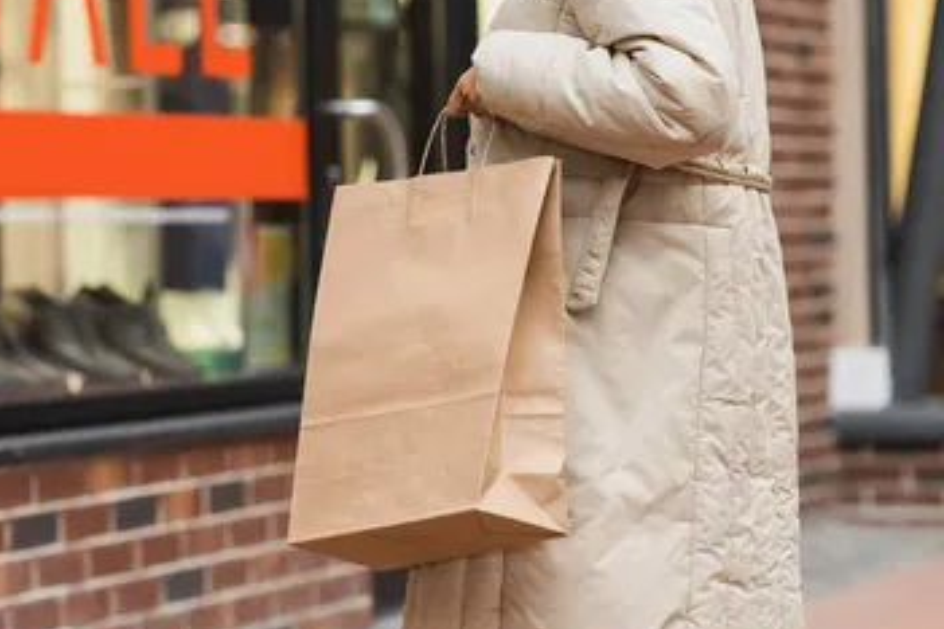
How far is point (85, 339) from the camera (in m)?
12.53
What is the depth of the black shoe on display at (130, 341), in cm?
1292.1
